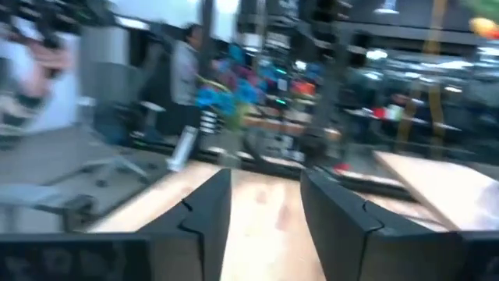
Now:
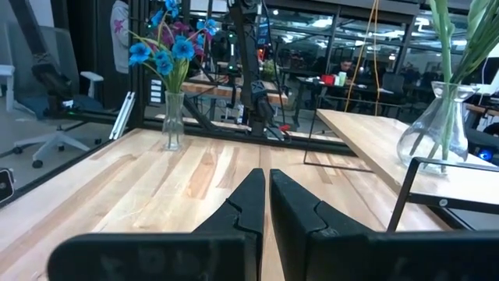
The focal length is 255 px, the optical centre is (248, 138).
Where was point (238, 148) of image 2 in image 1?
[291, 187]
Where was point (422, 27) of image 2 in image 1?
[488, 57]
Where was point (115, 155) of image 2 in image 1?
[176, 187]
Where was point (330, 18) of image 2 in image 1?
[381, 51]
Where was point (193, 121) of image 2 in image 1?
[247, 156]
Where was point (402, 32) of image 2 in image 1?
[463, 63]
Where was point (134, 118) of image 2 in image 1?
[192, 151]
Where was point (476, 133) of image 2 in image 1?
out of view
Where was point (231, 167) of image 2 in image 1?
[286, 207]
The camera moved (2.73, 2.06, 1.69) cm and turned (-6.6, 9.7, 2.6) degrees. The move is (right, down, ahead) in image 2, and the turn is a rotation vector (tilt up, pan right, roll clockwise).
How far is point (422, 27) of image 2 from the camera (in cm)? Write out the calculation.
Same point in image 1: (488, 57)
Lens distortion: small
With the camera's turn undone = (488, 57) rotated by (6.6, -9.7, -2.6) degrees = (421, 27)
Disparity in x = 421 - 422 = -1 px, too small to triangulate
Depth by eye ≈ 446.9 cm
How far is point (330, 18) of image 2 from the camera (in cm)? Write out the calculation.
Same point in image 1: (381, 51)
Lens distortion: small
With the camera's turn undone = (381, 51) rotated by (6.6, -9.7, -2.6) degrees = (330, 19)
Disparity in y = 19 - 18 = 1 px, too small to triangulate
Depth by eye ≈ 459.1 cm
